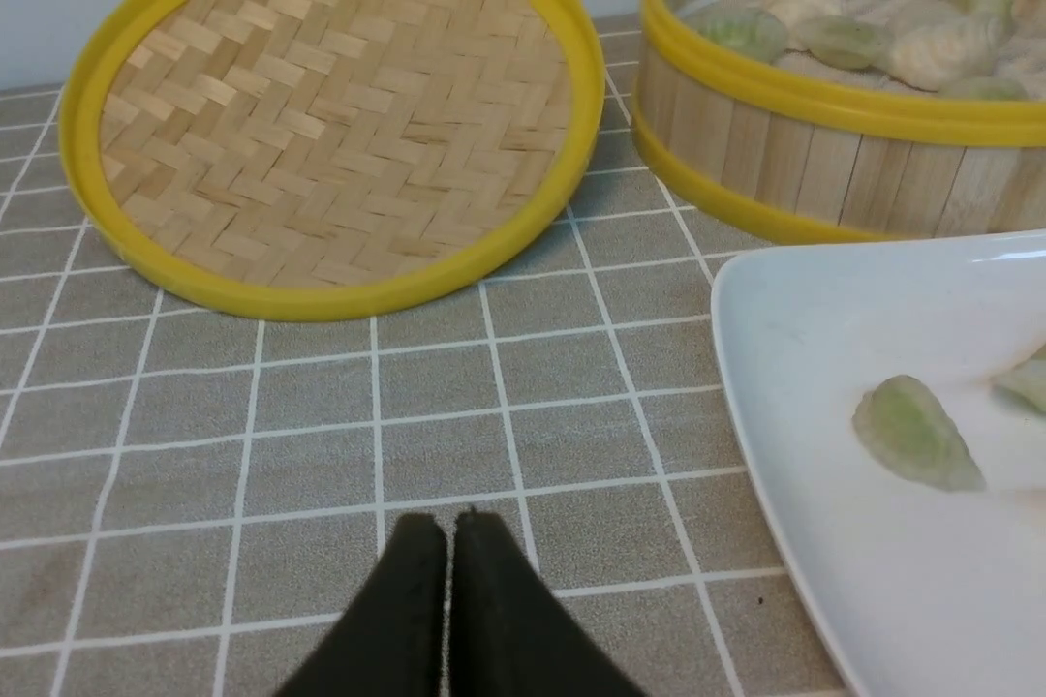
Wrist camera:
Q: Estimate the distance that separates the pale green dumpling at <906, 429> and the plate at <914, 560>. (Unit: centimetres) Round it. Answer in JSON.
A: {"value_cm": 4}
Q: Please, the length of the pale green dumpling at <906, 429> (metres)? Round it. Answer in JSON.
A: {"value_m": 0.04}
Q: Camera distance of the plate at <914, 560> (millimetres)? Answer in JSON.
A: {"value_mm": 258}
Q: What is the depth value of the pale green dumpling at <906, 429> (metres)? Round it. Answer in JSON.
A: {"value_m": 0.28}
